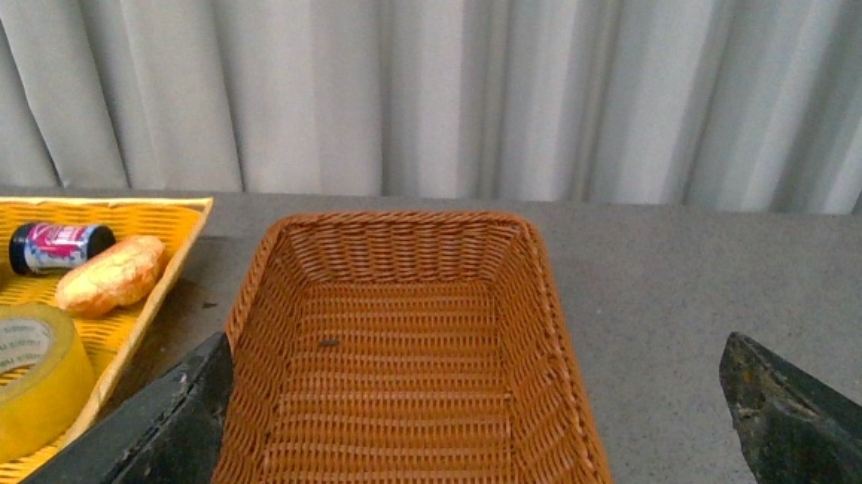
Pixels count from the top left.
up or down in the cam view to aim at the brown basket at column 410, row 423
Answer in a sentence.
In the wrist camera frame, the gripper points at the brown basket at column 410, row 423 by going down.
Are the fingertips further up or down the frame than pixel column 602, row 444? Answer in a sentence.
The fingertips are further up in the frame.
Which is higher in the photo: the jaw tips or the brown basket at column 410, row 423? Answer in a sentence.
In the photo, the jaw tips appear higher than the brown basket at column 410, row 423.
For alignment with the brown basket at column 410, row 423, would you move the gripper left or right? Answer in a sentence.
Relative to the gripper, the brown basket at column 410, row 423 is on the left.
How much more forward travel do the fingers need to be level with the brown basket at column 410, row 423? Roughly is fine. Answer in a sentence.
For the fingertips to be even with the brown basket at column 410, row 423, the arm must advance 21 centimeters.
